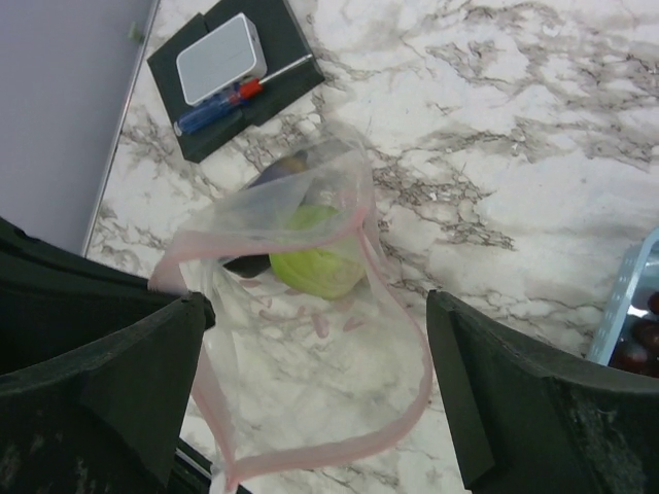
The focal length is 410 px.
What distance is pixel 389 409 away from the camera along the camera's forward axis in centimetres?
41.6

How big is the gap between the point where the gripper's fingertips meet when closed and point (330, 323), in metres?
0.30

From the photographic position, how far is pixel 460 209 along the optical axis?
393 millimetres

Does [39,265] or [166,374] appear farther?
[39,265]

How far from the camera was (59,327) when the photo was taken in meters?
0.15

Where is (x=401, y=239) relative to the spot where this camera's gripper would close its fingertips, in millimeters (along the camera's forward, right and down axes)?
(267, 76, -30)

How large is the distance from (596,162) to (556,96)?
0.07 m

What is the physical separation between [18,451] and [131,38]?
696 millimetres

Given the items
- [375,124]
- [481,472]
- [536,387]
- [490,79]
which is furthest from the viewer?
[375,124]

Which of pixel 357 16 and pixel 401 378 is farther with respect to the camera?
pixel 357 16

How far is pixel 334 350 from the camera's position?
442 mm

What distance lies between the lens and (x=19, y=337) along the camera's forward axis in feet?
0.47

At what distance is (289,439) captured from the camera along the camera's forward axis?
46.0 centimetres

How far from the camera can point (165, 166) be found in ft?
1.81

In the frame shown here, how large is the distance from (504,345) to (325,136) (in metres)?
0.40

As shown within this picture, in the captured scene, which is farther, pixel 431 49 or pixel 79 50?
pixel 79 50

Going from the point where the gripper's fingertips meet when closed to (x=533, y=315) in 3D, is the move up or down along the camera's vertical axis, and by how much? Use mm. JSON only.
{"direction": "down", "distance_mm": 40}

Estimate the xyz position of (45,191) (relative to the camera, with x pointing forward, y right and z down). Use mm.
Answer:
(579, -416, -84)

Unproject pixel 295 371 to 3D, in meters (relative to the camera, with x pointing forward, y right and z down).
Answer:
(0.462, -0.043, 0.139)

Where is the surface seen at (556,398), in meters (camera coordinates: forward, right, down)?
(0.064, 0.036, 0.024)

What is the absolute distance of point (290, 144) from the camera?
47.1 cm

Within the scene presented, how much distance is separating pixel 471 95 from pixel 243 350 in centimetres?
37.7

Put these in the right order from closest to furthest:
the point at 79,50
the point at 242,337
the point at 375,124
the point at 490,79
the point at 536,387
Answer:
1. the point at 536,387
2. the point at 490,79
3. the point at 375,124
4. the point at 242,337
5. the point at 79,50

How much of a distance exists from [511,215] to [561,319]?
10.3 cm

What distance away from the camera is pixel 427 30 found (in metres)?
0.41

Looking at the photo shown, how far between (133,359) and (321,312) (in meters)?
0.36

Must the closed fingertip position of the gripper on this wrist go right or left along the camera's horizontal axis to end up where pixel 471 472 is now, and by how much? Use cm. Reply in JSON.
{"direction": "right", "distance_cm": 4.2}
